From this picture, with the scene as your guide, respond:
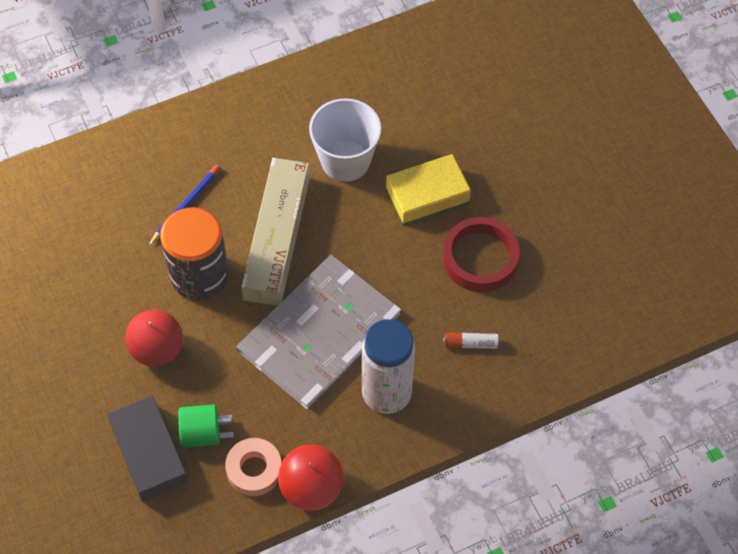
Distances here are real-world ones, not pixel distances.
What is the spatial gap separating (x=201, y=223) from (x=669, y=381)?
4.144 ft

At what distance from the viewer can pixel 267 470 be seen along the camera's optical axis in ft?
5.64

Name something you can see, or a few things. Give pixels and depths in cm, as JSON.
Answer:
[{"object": "box", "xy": [148, 448], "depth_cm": 172.1}]

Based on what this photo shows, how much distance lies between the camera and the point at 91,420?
5.807 feet

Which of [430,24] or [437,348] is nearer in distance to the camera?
[437,348]

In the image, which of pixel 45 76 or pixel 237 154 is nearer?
pixel 237 154

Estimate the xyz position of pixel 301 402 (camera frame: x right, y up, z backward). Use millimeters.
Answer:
(-81, -151, -1779)

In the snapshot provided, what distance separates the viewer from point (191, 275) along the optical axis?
1786mm

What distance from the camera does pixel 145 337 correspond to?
175.4 centimetres

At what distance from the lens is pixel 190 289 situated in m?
1.82

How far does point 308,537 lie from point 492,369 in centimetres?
90.6

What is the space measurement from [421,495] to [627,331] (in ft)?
2.95

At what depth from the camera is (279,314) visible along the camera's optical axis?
1.82 meters

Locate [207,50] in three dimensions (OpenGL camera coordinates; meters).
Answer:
(-0.339, 0.475, -3.104)

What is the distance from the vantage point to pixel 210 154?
76.81 inches

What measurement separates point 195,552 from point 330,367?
10.81 inches

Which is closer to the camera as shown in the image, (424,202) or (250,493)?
(250,493)

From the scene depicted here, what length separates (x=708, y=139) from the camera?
196.6 cm
